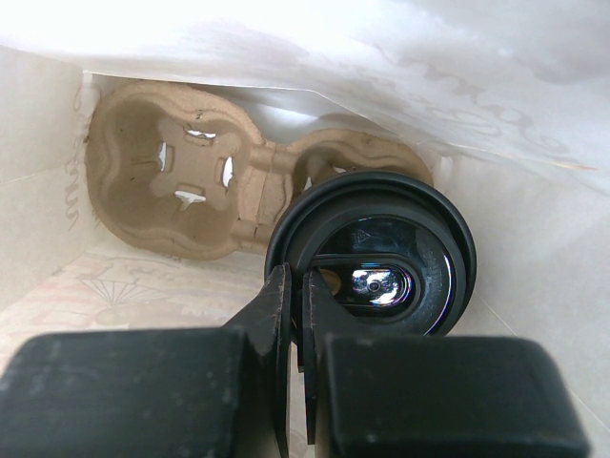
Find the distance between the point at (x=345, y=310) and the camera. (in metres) 0.094 metres
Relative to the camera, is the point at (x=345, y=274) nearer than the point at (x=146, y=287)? Yes
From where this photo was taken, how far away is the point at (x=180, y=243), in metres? 0.268 metres
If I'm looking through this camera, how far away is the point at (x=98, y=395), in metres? 0.031 metres
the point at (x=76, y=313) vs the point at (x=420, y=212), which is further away The point at (x=76, y=313)
